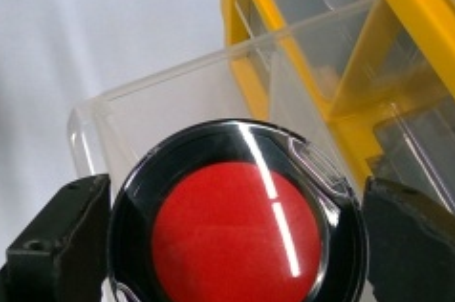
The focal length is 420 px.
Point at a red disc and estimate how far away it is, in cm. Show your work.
Location: (236, 230)
Opposite edges: (151, 247), (320, 247)
Span in the image = 320 - 151 = 169 px
Actual span: about 3.8 cm
Distance from the camera = focal length * actual span / span in the image = 420 * 3.8 / 169 = 9.4 cm
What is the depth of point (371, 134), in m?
0.208
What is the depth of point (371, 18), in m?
0.151
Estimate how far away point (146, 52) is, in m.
0.393
